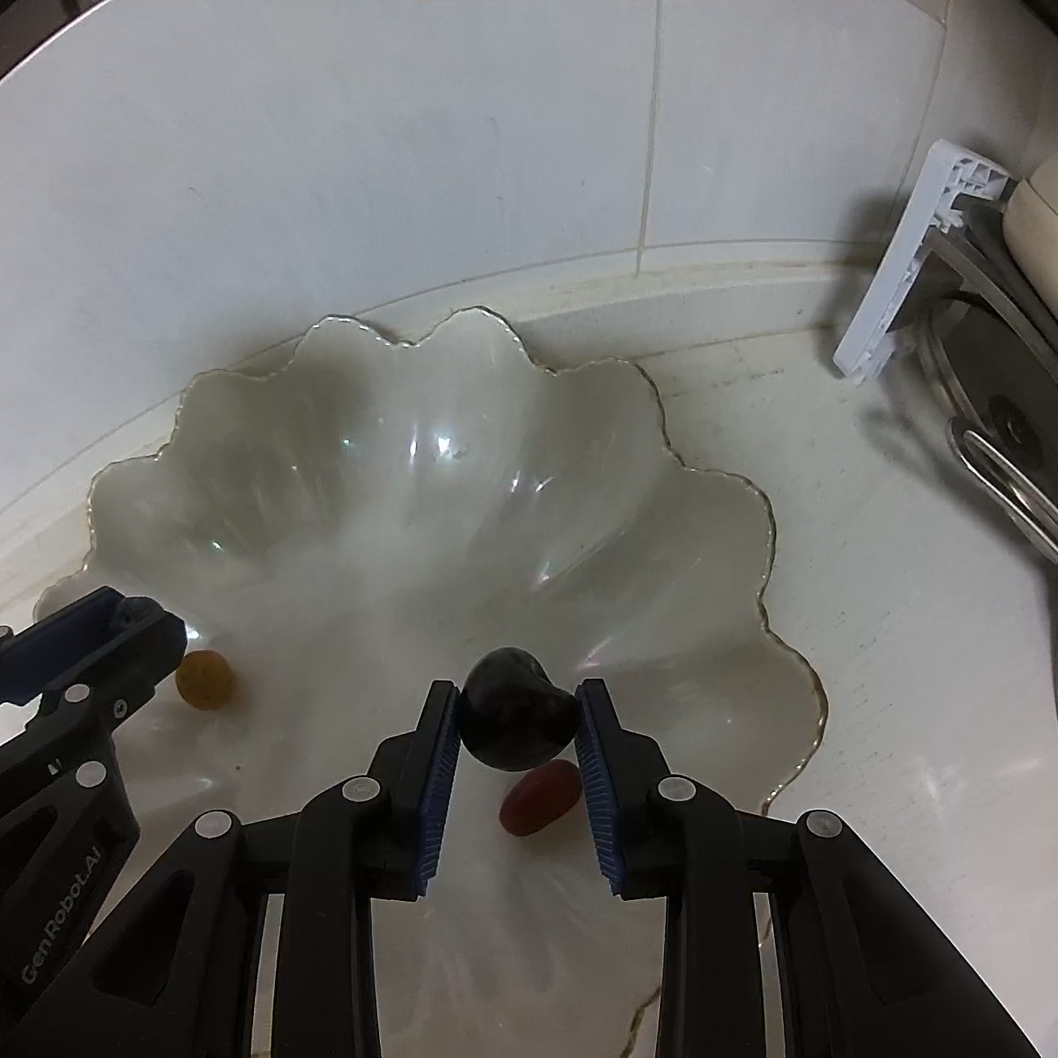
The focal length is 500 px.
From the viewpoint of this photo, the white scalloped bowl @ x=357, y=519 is 21.1 cm away.
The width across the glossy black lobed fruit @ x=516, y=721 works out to 2.8 cm.
